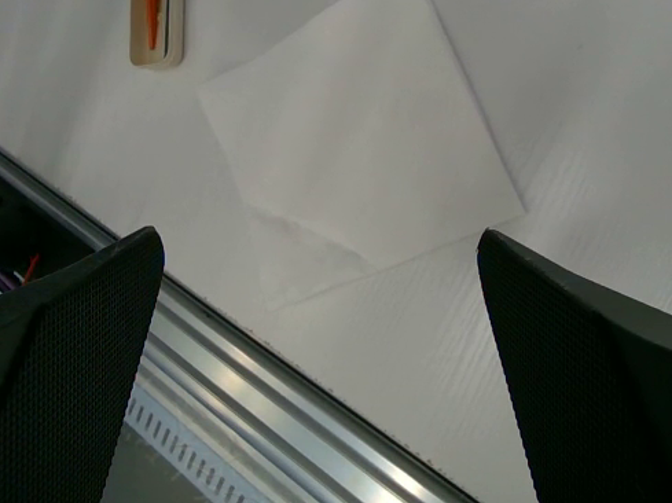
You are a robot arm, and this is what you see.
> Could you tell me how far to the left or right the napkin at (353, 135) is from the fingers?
Roughly 22 mm to the right for the napkin.
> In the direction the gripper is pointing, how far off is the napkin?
Approx. 198 mm.
